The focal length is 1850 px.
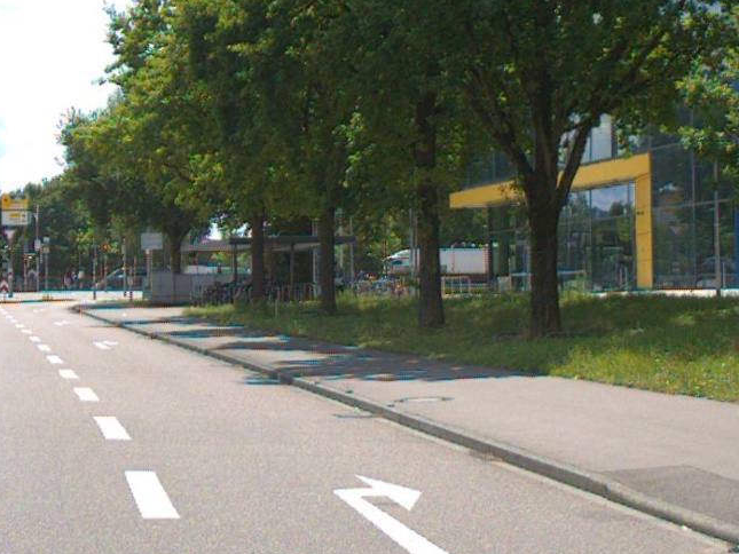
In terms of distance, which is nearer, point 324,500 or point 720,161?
point 324,500

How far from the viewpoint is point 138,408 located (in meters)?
22.7

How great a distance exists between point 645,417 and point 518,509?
246 inches

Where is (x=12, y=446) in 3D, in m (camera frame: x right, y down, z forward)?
(-3.29, 1.49, 16.87)

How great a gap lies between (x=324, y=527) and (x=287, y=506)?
87cm

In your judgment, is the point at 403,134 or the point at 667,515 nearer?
the point at 667,515

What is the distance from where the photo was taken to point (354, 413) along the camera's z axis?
2270cm

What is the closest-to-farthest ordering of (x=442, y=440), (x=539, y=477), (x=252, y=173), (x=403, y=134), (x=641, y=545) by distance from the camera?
(x=641, y=545), (x=539, y=477), (x=442, y=440), (x=403, y=134), (x=252, y=173)

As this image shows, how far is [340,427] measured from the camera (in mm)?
20502

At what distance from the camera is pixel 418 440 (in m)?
19.0

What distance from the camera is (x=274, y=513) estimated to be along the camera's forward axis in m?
12.5

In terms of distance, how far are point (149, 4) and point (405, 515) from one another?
171 ft

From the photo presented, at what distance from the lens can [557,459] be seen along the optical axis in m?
15.8

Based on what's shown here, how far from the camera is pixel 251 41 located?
140ft

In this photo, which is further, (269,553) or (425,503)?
(425,503)

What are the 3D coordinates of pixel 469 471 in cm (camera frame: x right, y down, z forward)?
(84, 157, 1580)

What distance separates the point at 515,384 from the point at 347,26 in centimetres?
1438

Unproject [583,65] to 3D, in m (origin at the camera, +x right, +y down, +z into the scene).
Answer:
(3.61, -3.42, 31.78)

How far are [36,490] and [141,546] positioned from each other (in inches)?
108

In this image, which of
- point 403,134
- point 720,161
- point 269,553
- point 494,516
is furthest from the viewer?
point 403,134

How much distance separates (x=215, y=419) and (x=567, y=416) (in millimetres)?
3992

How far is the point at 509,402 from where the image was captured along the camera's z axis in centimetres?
2189

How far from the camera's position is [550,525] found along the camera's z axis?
12184mm
